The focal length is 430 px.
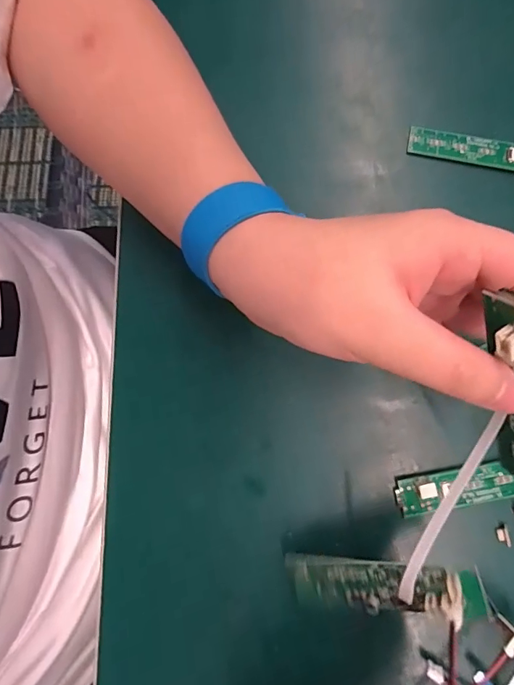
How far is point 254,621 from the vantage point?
23.4 cm

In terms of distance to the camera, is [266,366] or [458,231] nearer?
[458,231]

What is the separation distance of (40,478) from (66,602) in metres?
0.094

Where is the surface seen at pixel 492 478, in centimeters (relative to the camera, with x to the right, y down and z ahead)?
(12.0, 6.6, 22.1)

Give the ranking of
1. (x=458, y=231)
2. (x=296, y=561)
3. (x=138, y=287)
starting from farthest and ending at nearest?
(x=138, y=287), (x=296, y=561), (x=458, y=231)

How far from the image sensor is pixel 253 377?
23.2cm

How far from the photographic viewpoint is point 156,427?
237mm

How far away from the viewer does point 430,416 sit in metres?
0.222

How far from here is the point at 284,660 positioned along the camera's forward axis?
9.12 inches

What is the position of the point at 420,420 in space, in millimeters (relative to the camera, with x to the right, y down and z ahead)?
(85, 38, 224)

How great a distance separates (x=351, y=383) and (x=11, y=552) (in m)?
0.183

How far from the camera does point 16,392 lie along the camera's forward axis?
0.672 ft

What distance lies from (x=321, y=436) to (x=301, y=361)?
0.041 metres

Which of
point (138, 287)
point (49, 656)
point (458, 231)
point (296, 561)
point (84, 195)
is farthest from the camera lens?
point (84, 195)

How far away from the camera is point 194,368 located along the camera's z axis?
0.759ft

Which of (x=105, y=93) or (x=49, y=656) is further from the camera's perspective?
(x=49, y=656)

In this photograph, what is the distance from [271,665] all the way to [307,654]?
0.056 feet

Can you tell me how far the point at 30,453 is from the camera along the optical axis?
0.242 meters

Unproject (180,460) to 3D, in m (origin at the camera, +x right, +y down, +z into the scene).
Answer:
(-0.036, 0.055, 0.236)

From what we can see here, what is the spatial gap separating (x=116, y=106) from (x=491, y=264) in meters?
0.176

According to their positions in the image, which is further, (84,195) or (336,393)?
(84,195)

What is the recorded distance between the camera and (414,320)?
0.133 metres

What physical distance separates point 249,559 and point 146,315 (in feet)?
0.434
